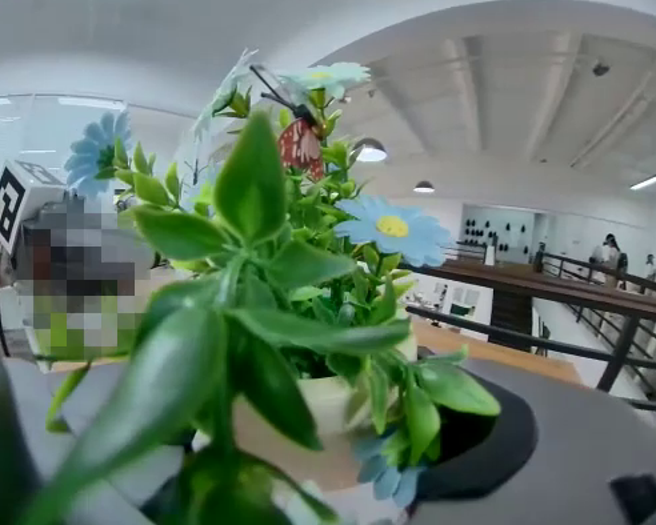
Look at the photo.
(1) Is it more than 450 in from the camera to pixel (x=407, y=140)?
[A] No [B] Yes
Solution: A
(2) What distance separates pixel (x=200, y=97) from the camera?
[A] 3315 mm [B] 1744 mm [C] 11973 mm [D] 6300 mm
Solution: B
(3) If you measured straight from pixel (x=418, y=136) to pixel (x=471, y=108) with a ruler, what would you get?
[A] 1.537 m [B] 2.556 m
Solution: A
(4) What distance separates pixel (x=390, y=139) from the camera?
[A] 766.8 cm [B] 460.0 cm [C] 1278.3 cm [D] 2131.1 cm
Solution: B
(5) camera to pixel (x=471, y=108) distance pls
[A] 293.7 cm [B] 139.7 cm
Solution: A
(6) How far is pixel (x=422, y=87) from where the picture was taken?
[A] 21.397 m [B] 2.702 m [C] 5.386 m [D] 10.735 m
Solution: B
